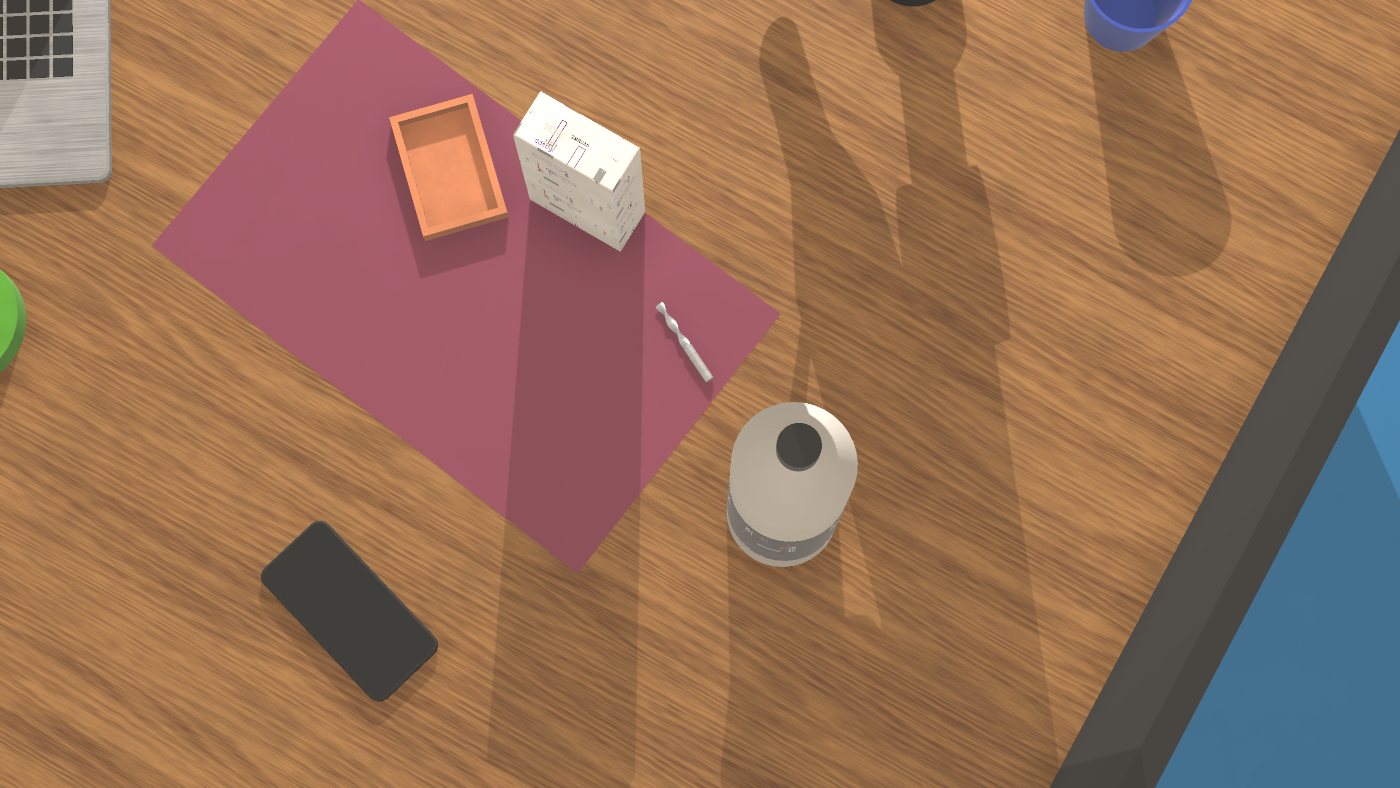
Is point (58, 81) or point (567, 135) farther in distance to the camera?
point (58, 81)

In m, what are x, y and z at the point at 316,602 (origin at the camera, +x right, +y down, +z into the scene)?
(-0.300, 0.163, 1.797)

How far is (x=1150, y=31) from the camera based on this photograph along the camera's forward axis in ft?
5.94

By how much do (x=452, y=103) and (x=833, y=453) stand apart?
1.668 feet

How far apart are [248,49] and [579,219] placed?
0.32 meters

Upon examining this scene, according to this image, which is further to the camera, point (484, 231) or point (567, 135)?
point (484, 231)

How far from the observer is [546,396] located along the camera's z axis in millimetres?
1837

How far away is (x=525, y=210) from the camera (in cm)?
186.6

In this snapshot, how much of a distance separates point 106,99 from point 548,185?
15.14 inches

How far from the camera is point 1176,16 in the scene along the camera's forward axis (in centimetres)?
181.2

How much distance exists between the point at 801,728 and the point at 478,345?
398 mm

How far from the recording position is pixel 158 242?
1.86 meters

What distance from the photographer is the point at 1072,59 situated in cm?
189.2

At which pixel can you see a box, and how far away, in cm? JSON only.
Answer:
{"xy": [581, 171], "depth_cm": 168.9}

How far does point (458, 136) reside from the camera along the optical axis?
6.151ft

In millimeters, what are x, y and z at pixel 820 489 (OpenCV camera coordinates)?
(82, 65, 1557)

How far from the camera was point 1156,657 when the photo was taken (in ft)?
5.28

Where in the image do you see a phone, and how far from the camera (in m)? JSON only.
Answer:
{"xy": [349, 611], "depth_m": 1.796}
